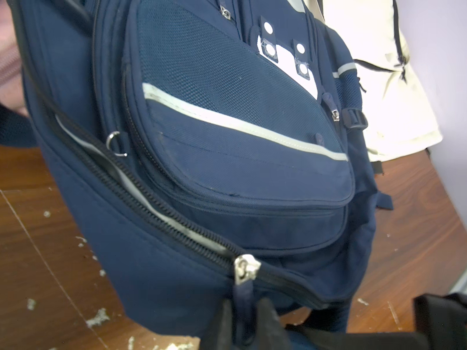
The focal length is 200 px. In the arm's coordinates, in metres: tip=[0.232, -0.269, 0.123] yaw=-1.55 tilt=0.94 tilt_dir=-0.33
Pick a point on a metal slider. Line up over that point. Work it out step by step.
Metal slider: pixel (245, 267)
Spot straight below the gripper: (240, 290)
Gap right in the image: about -0.003 m
Gap up in the image: about 0.010 m
Image right, in the arm's axes = (cos(yaw), sin(yaw)) = (cos(-1.55), sin(-1.55)) = (0.021, -1.000)
Image up, in the arm's axes = (-sin(yaw), cos(yaw)) = (1.000, 0.021)
Move = gap right * image right + gap up * image up = -0.003 * (0.021, -1.000) + 0.010 * (1.000, 0.021) = (0.010, 0.003) m
Goal = tip + move = (0.232, -0.269) + (0.010, 0.003) = (0.242, -0.266) m
Distance to move = sqrt(0.010^2 + 0.003^2) = 0.010 m
Lined up before moving (within 0.02 m)? 0.010 < 0.02, so yes
